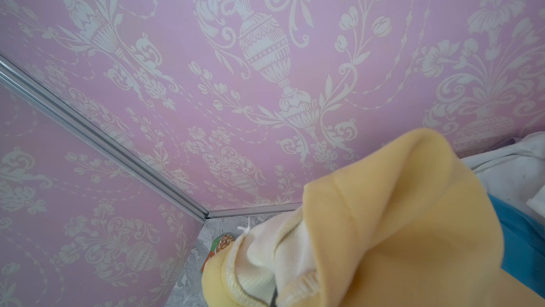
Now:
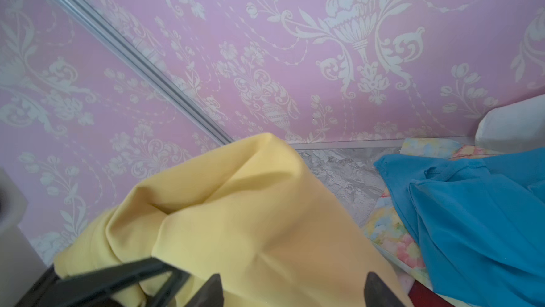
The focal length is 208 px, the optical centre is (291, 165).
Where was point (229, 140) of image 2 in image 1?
[198, 207]
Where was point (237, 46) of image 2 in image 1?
[206, 129]
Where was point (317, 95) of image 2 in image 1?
[280, 165]
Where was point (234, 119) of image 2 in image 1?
[203, 187]
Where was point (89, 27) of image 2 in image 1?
[54, 116]
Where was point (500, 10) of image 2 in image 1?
[402, 109]
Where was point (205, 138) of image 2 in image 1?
[172, 208]
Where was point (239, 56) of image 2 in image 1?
[207, 137]
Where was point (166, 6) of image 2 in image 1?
[138, 100]
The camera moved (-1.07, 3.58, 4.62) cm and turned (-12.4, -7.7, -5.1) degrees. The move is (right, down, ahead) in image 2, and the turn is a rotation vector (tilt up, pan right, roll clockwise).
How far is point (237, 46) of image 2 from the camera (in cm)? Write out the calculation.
Same point in image 1: (206, 129)
Lens distortion: small, but non-square pixels can throw off triangulation
Depth by eye ≈ 44.6 cm
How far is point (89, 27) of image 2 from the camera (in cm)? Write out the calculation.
Same point in image 1: (54, 116)
Lens distortion: small, but non-square pixels can throw off triangulation
Depth by eye ≈ 52.3 cm
